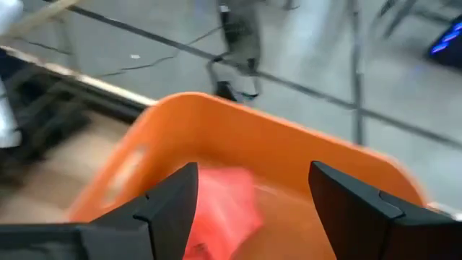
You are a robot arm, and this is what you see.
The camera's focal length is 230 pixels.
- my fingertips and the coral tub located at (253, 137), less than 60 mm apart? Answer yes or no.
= no
